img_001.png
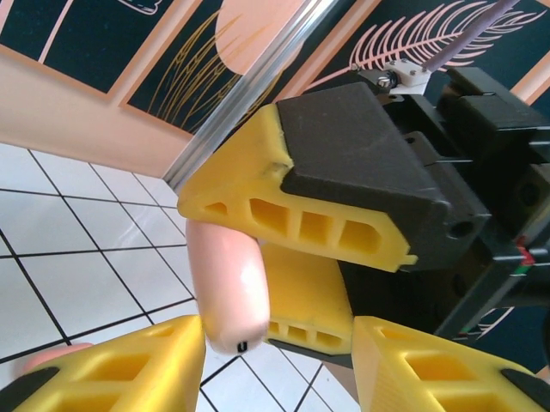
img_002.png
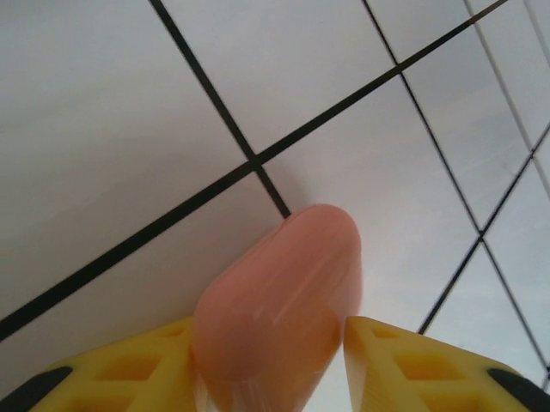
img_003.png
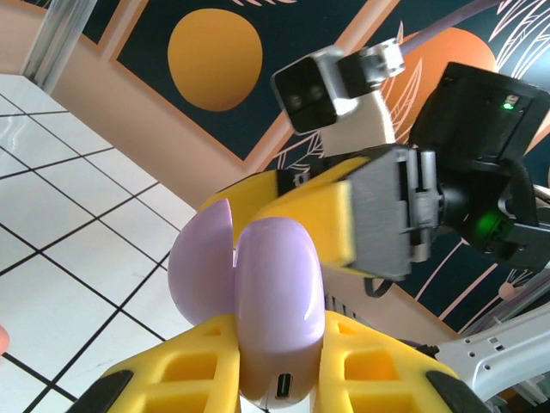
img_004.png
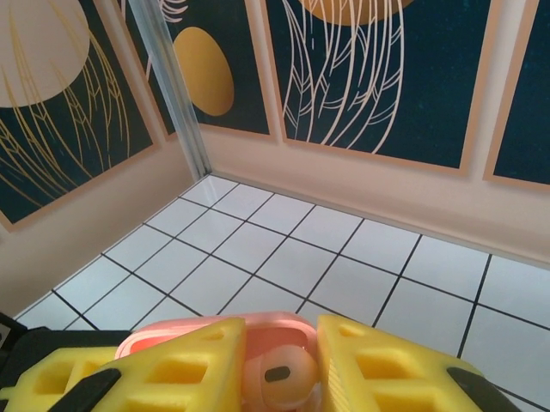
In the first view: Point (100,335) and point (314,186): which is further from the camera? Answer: Point (100,335) is the more distant one.
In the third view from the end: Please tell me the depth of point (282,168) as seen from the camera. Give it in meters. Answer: I'd say 0.119 metres.
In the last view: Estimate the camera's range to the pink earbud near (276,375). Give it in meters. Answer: I'd estimate 0.085 metres.
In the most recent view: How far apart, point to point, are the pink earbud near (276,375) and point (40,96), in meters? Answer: I get 0.668 metres.
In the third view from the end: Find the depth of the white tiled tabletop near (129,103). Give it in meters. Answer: Somewhere near 0.095 metres.
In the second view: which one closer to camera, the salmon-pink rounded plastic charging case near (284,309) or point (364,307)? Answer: The closer one is the salmon-pink rounded plastic charging case near (284,309).
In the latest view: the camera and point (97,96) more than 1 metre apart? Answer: nope
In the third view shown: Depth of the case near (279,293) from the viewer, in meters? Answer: Estimated at 0.073 metres.
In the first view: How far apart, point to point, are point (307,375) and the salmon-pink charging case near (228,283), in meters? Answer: The distance is about 0.509 metres.
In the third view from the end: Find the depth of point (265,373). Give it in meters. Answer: It's about 0.075 metres away.
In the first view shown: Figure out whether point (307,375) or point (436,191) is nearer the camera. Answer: The closer one is point (436,191).
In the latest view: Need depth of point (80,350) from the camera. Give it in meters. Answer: 0.113 metres, roughly.
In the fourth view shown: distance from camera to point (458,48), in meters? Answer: Depth: 0.404 metres.
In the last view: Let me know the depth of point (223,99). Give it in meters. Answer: Its depth is about 0.701 metres.
